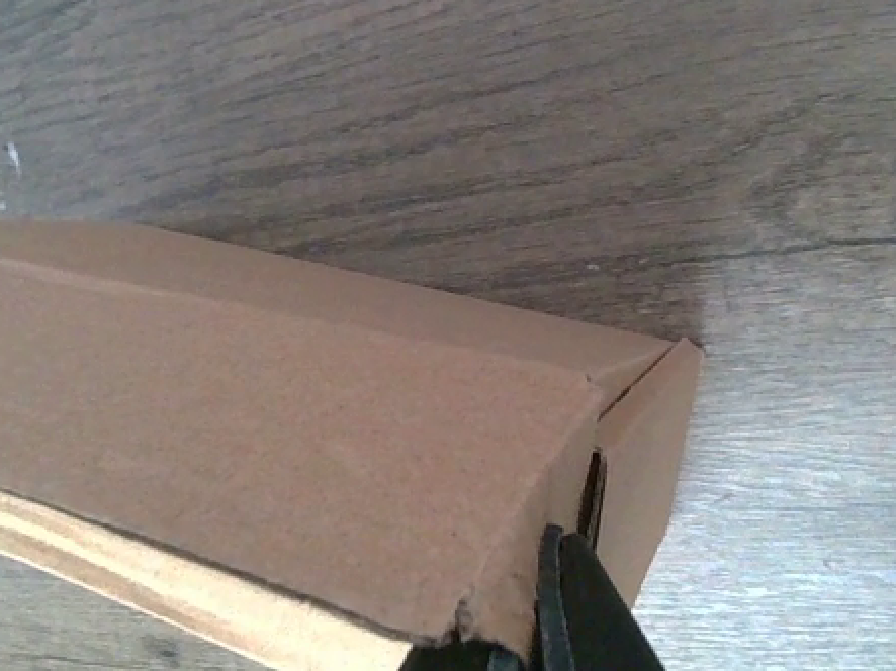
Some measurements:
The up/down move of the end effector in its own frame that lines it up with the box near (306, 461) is 2 centimetres up.
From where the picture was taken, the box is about 8 centimetres away.
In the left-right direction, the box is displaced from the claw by 2 centimetres to the left.
